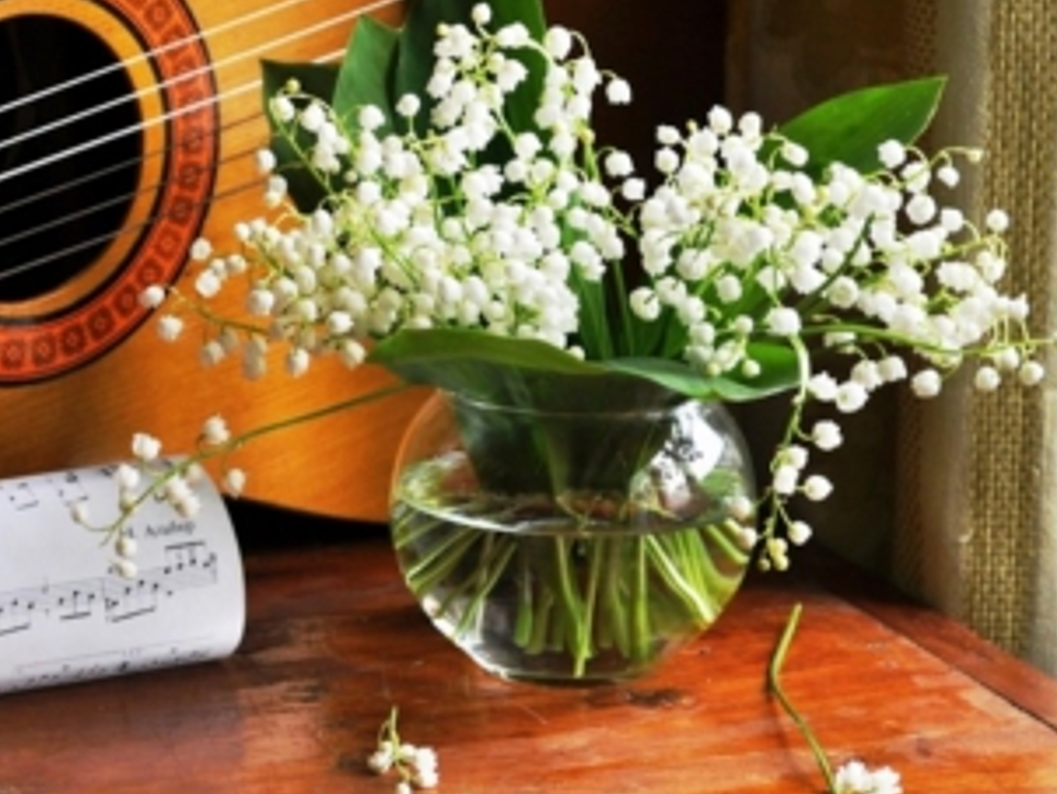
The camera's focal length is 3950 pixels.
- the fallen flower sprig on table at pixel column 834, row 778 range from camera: 1.050 m
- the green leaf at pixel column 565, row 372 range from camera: 1.037 m
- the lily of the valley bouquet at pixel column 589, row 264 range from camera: 1.033 m
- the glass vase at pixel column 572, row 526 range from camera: 1.070 m
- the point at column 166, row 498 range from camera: 1.095 m
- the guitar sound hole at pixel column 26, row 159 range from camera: 1.201 m
